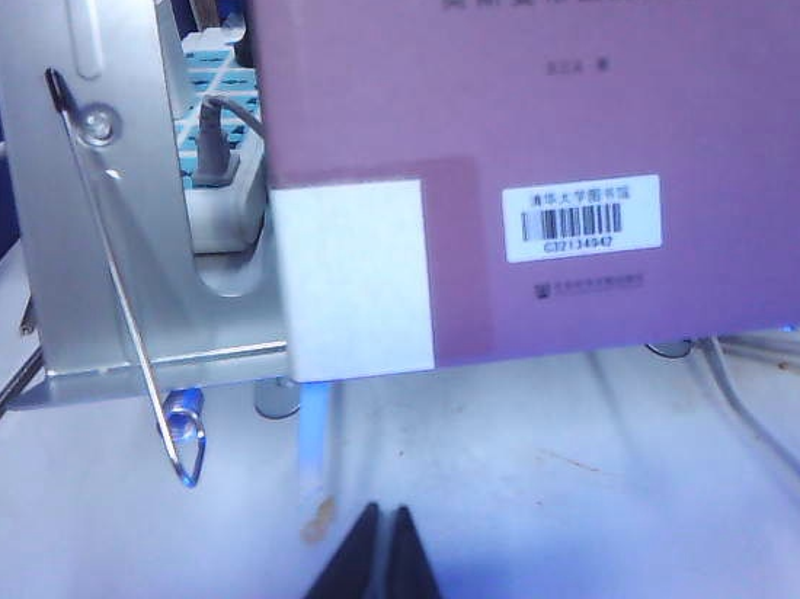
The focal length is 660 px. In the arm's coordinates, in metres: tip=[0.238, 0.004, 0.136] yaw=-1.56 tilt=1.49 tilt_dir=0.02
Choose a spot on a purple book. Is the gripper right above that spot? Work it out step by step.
Purple book: at (556, 105)
Spot straight below the gripper: below the picture
Offset right in the picture ≈ 0.034 m
Offset up in the picture ≈ 0.092 m
Picture right, in the arm's axes = (cos(yaw), sin(yaw)) = (cos(-1.56), sin(-1.56)) = (0.011, -1.000)
Picture up, in the arm's axes = (-sin(yaw), cos(yaw)) = (1.000, 0.011)
Move = offset right * picture right + offset up * picture up = 0.034 * (0.011, -1.000) + 0.092 * (1.000, 0.011) = (0.092, -0.033) m
New position = tip + move = (0.238, 0.004) + (0.092, -0.033) = (0.330, -0.029) m
Length of the move = sqrt(0.092^2 + (-0.033)^2) = 0.098 m
Lined up (within 0.02 m)? 0.098 >= 0.02, so no
